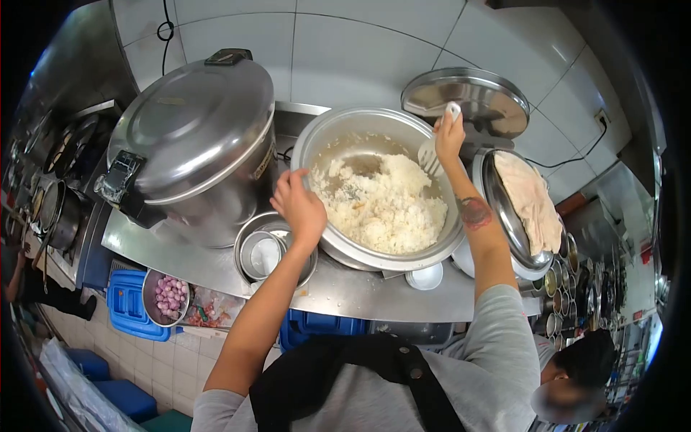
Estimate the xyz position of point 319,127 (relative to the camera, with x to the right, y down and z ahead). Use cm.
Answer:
(-4.1, -22.3, 47.2)

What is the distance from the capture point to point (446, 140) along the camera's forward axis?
403 millimetres

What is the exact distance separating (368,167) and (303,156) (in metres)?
0.257

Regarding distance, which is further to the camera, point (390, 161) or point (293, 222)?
point (390, 161)

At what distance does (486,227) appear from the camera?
1.054 feet

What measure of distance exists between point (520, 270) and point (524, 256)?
0.130 ft

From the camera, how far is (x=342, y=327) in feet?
2.754

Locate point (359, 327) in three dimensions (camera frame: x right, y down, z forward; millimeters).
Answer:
(92, 418, 836)

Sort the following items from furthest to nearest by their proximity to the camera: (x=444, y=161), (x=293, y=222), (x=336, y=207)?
(x=336, y=207) > (x=444, y=161) > (x=293, y=222)

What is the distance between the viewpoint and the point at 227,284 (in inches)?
21.87

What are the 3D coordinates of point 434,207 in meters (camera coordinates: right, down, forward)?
(0.255, -0.045, 0.545)

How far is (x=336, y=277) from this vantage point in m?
0.620

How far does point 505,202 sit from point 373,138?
421 millimetres

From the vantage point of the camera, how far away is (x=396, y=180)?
601 millimetres

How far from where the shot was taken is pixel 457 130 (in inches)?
15.43

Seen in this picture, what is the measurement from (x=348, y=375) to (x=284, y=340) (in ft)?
2.087

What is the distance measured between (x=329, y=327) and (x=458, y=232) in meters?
0.634

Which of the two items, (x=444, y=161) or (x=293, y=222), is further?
(x=444, y=161)

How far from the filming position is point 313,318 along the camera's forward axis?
83.4 cm

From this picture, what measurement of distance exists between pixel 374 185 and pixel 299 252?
0.315m

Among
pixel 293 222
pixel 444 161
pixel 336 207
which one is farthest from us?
pixel 336 207

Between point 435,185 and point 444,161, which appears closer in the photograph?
point 444,161

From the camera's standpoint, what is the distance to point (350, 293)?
0.610 meters
